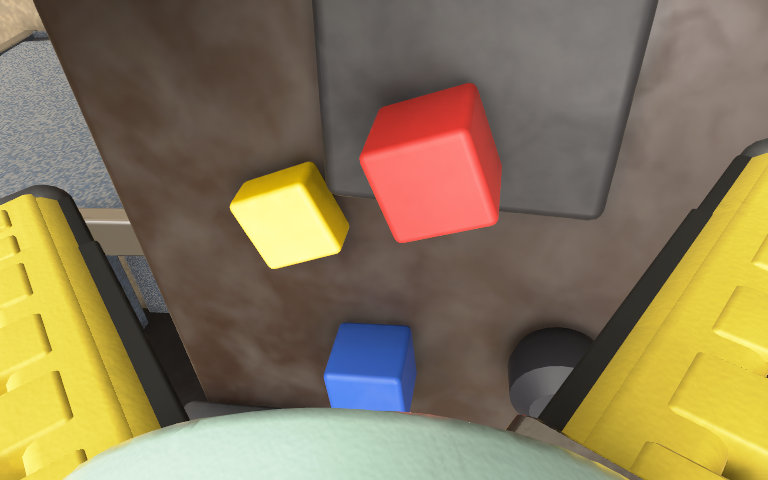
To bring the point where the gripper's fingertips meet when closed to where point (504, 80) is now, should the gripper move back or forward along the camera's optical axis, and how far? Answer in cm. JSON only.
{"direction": "forward", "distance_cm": 17.1}

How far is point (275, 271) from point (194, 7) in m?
0.172

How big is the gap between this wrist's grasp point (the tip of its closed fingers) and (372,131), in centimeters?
17.4

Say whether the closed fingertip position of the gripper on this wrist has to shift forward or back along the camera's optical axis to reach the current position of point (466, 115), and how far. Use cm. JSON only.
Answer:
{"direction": "forward", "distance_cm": 14.6}

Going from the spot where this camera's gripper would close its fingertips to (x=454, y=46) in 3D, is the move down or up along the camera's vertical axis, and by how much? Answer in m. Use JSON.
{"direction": "up", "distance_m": 0.085}

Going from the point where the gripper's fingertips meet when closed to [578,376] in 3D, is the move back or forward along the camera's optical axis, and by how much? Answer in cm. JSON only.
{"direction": "back", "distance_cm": 4.8}

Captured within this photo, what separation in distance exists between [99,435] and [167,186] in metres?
0.340

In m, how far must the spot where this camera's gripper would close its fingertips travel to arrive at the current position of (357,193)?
0.227

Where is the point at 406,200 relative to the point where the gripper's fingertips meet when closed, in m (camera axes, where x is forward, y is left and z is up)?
(0.160, -0.008, 0.016)

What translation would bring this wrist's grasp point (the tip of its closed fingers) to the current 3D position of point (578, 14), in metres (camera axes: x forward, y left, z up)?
(0.147, -0.080, 0.093)

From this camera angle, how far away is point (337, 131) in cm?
32.1

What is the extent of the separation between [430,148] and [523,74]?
0.206 ft

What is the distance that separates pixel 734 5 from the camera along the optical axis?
10.59 inches

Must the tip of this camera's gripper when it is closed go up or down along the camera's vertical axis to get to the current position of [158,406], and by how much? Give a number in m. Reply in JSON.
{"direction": "down", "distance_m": 0.021}

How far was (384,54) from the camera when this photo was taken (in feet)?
0.957

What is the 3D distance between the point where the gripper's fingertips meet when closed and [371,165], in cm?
15.6

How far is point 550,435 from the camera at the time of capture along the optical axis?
0.197 feet

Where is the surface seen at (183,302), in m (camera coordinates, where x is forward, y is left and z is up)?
(0.452, 0.143, -0.045)

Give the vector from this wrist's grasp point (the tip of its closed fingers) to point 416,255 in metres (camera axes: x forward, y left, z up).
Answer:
(0.267, -0.018, -0.011)

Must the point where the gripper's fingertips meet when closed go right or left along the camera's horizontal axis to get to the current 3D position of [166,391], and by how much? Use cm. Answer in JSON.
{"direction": "left", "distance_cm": 2.8}
